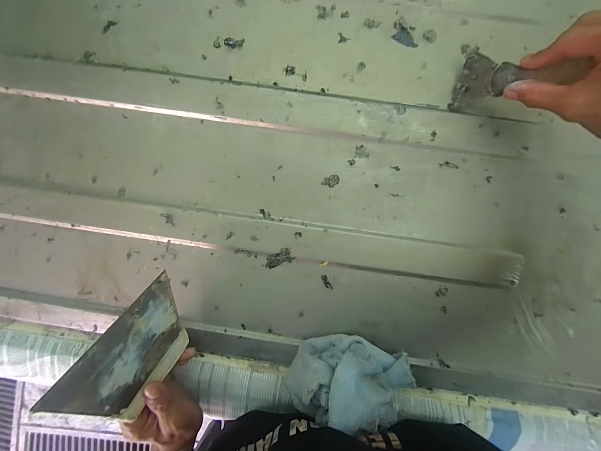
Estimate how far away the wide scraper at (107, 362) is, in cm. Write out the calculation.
Opposite edges: (165, 271), (30, 411)
True span ≈ 20.3 cm
Span in pixels = √((165 − 30)² + (411 − 271)²) = 194 px
Focal length ≈ 270 px
Distance from the camera = focal length × true span / span in pixels = 270 × 20.3 / 194 = 28.3 cm
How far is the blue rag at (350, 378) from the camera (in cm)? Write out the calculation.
Opposite edges: (285, 384), (415, 384)
True span ≈ 15.1 cm
Span in pixels = 415 − 285 = 130 px
Distance from the camera = focal length × true span / span in pixels = 270 × 15.1 / 130 = 31.4 cm
